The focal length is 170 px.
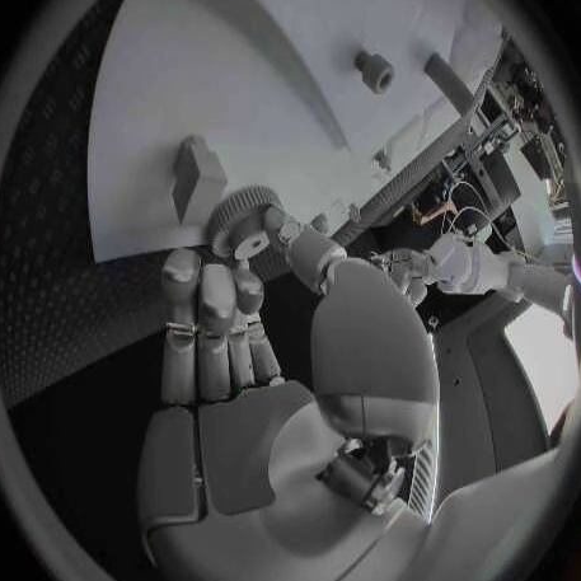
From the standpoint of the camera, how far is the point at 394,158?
0.18 metres

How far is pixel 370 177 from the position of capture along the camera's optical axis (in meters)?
0.21

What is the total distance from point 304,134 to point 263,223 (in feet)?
0.18

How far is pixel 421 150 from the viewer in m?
0.23

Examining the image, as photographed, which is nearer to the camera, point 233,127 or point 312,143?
point 233,127

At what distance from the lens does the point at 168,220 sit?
8.1 centimetres

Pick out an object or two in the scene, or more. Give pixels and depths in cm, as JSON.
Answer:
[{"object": "squat block", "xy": [198, 176], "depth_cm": 4.5}]

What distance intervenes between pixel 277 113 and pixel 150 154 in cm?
6.2

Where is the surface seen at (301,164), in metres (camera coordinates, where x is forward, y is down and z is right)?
(0.114, -0.075, 0.009)

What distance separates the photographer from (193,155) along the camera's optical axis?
0.154 feet

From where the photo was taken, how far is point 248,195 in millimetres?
102

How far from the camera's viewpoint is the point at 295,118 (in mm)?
76

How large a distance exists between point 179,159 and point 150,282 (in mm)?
100

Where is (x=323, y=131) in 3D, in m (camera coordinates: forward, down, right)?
(0.094, -0.085, 0.023)

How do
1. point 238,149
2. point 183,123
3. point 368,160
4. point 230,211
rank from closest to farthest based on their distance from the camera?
point 183,123, point 238,149, point 230,211, point 368,160

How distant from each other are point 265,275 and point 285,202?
186 mm

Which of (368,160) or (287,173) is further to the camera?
(368,160)

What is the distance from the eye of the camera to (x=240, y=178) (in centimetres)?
9.3
